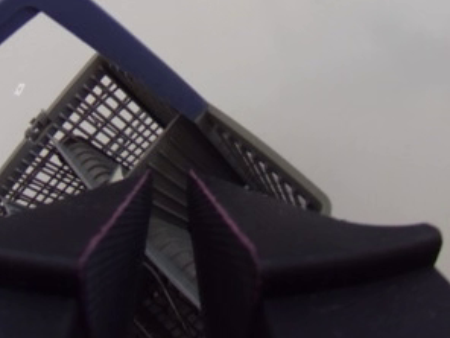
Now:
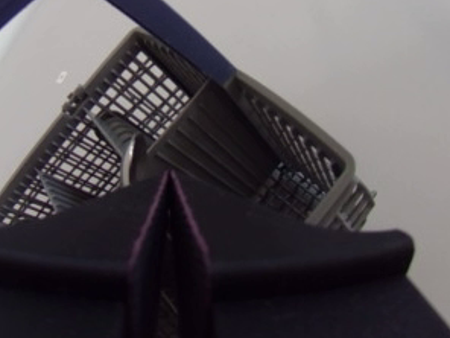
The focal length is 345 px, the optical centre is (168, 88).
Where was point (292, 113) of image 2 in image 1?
[267, 152]
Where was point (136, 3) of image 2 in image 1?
[105, 39]
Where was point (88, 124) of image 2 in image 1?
[52, 149]
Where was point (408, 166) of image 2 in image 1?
[374, 187]
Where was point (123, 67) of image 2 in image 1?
[87, 92]
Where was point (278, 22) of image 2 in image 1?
[242, 39]
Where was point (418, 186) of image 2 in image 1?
[384, 206]
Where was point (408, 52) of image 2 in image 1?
[374, 73]
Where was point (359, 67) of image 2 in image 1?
[324, 88]
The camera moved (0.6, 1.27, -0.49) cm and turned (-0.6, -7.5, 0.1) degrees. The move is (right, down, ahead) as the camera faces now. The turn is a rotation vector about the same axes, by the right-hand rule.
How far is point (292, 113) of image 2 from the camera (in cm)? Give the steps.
In image 1: (267, 152)
Lens distortion: too large to triangulate
Depth by eye ≈ 12.4 cm
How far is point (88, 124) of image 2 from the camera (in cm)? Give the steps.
In image 1: (52, 149)
Lens distortion: too large to triangulate
Depth by eye ≈ 20.5 cm
